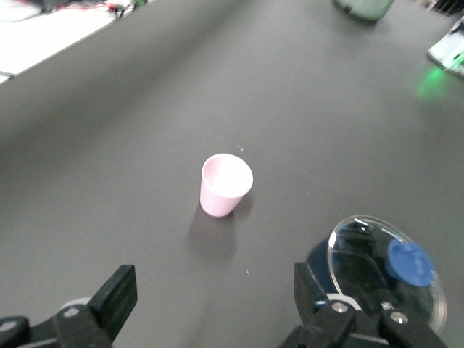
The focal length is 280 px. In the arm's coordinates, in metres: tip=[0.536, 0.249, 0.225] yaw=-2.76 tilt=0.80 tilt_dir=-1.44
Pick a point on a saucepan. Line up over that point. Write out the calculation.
Saucepan: at (378, 264)
Going straight down, the gripper lands at: (182, 345)
Error right in the picture ≈ 0.245 m
Error up in the picture ≈ 0.088 m
Picture right, in the arm's axes = (cos(yaw), sin(yaw)) = (cos(-2.76), sin(-2.76)) = (-0.928, -0.372)
Picture up, in the arm's axes = (-sin(yaw), cos(yaw)) = (0.372, -0.928)
Move = error right × picture right + error up × picture up = 0.245 × (-0.928, -0.372) + 0.088 × (0.372, -0.928) = (-0.195, -0.173) m
Target = tip + move = (0.536, 0.249) + (-0.195, -0.173) = (0.341, 0.076) m
Distance to move = √((-0.195)² + (-0.173)²) = 0.261 m
Lined up to begin with (within 0.02 m)? 0.261 ≥ 0.02, so no
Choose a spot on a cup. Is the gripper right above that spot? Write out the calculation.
Cup: at (225, 185)
Going straight down, the gripper lands at: (182, 345)
Error right in the picture ≈ 0.043 m
Error up in the picture ≈ 0.214 m
Picture right, in the arm's axes = (cos(yaw), sin(yaw)) = (cos(-2.76), sin(-2.76)) = (-0.928, -0.372)
Picture up, in the arm's axes = (-sin(yaw), cos(yaw)) = (0.372, -0.928)
Move = error right × picture right + error up × picture up = 0.043 × (-0.928, -0.372) + 0.214 × (0.372, -0.928) = (0.040, -0.215) m
Target = tip + move = (0.536, 0.249) + (0.040, -0.215) = (0.576, 0.034) m
Distance to move = √(0.040² + (-0.215)²) = 0.219 m
Lined up (within 0.02 m)? 0.219 ≥ 0.02, so no
